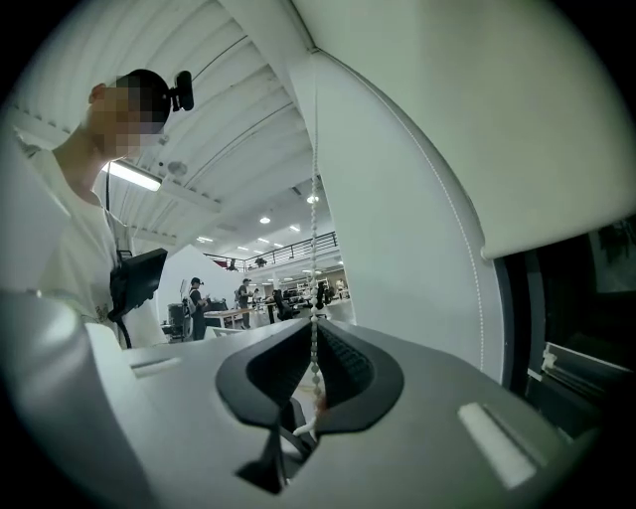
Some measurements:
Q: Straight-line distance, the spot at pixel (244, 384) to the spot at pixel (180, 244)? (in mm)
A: 3805 mm
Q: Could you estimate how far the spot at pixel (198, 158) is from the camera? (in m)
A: 1.263 m
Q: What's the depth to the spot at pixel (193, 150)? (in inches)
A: 45.0 in
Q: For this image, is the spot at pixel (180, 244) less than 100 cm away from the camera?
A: no
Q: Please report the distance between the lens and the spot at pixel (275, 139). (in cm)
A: 135.4 cm
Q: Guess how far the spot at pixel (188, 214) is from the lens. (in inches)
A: 82.6 in
